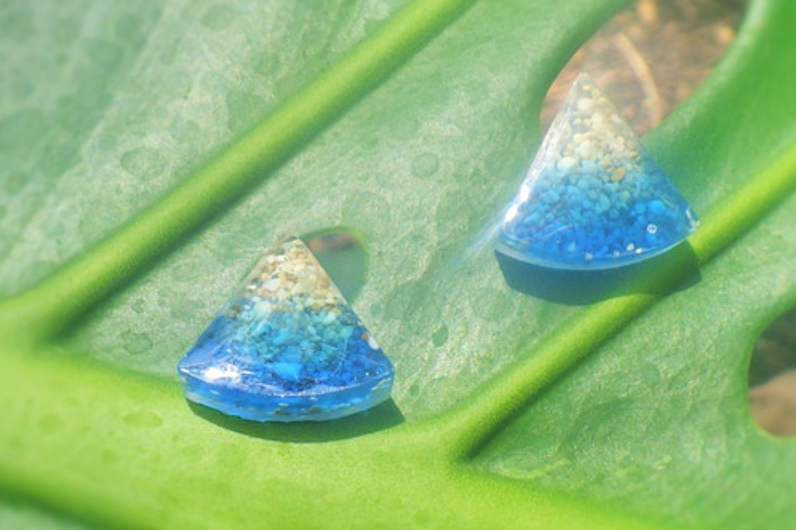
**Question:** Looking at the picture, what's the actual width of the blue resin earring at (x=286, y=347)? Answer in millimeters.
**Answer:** Width-wise, the blue resin earring at (x=286, y=347) comes in at 15 millimeters.

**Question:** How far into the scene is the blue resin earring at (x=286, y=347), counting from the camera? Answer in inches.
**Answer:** The camera sees the blue resin earring at (x=286, y=347) at a depth of 5.3 inches.

